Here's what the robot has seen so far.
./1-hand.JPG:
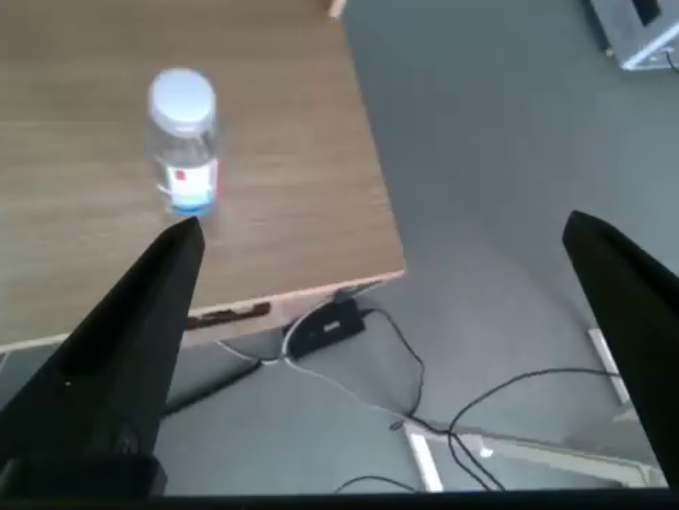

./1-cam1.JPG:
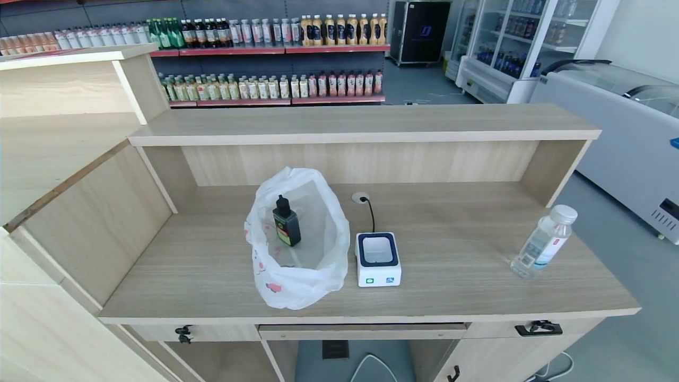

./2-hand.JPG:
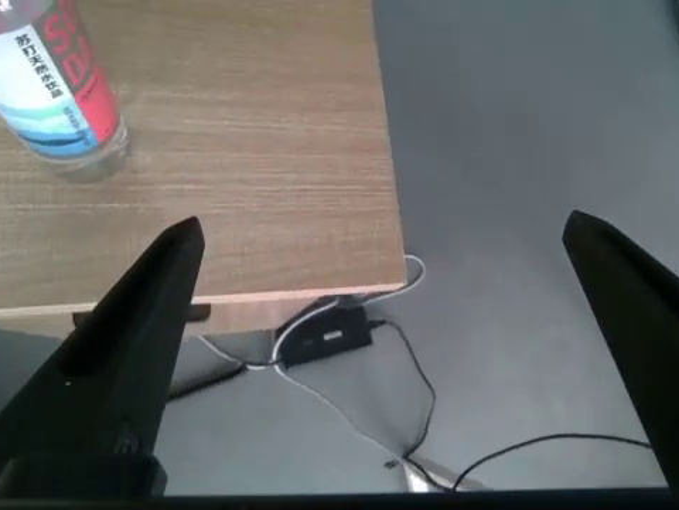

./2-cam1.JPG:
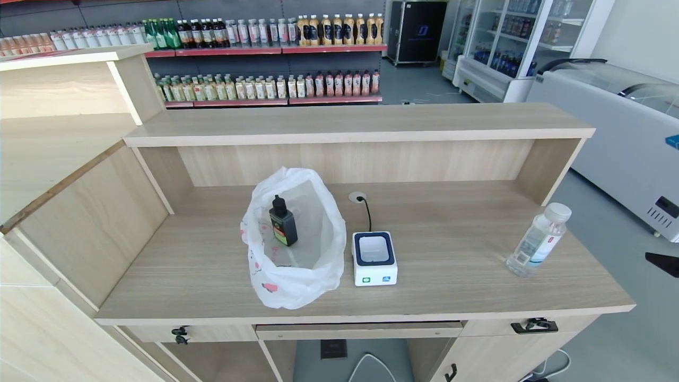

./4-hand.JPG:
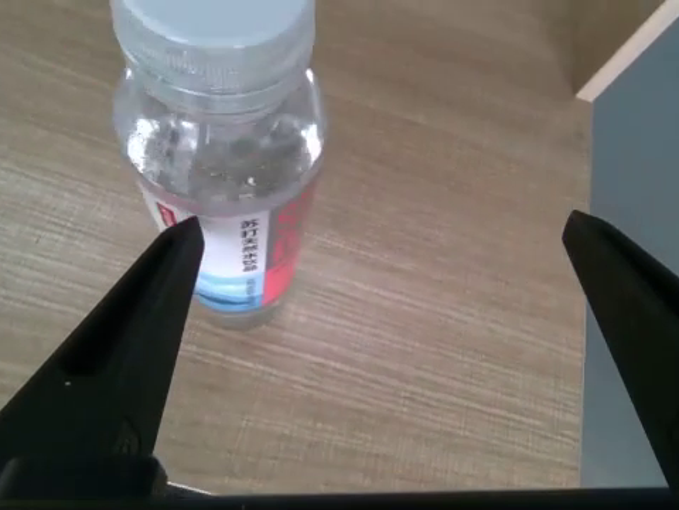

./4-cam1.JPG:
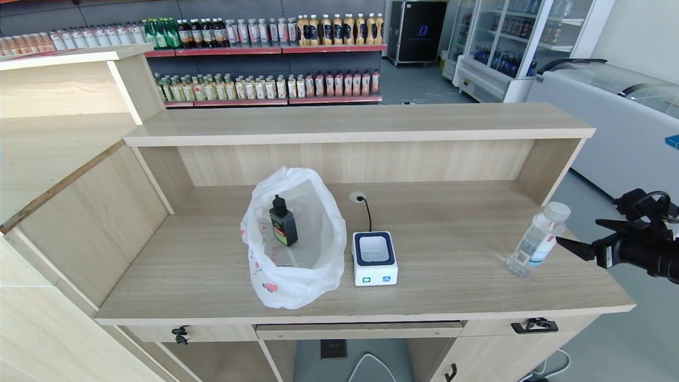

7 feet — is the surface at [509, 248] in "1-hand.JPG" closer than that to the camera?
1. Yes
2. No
1
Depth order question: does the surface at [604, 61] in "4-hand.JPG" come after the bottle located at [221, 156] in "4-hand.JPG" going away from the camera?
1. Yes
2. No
1
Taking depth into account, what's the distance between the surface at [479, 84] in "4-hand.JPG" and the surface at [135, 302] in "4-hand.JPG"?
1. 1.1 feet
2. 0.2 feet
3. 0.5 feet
1
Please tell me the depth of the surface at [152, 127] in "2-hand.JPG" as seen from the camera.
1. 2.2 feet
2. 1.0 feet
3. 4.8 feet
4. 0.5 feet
2
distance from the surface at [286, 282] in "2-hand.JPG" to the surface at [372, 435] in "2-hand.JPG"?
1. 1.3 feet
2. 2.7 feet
2
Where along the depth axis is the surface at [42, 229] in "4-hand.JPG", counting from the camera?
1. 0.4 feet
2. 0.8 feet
2
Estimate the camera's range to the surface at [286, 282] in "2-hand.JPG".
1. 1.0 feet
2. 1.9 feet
1
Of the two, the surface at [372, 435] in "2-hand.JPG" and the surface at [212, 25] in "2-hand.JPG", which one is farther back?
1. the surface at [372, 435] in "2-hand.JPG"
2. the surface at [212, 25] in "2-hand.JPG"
1
